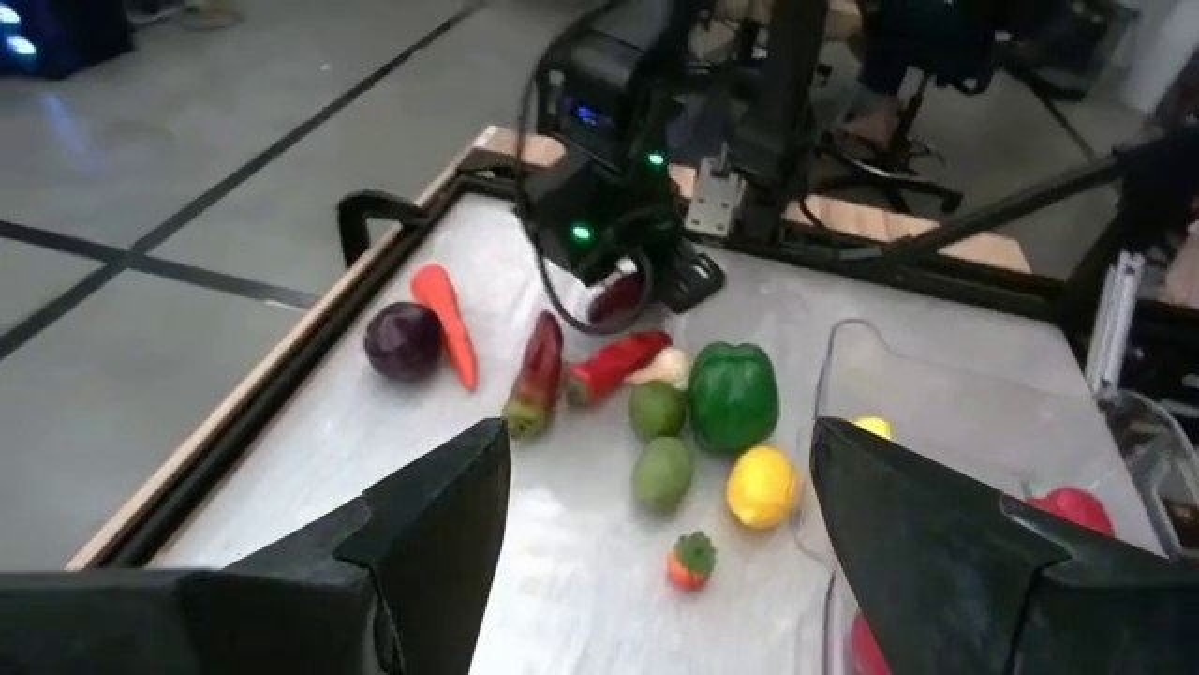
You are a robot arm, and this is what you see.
Question: Toward the carrot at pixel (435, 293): must the green pepper at pixel (731, 385) shift left or right in the frame?
Answer: Left.

Question: I need to know whether the green pepper at pixel (731, 385) is narrow enough for fingers that open to 0.03 meters. Is it?
Answer: No.

Question: Measured from the camera's view, what's the offset of the green pepper at pixel (731, 385) from the red pepper at pixel (596, 375) in left/right, up/down and forward/back?
Answer: Right 0.10 meters, down 0.00 meters and back 0.05 meters.

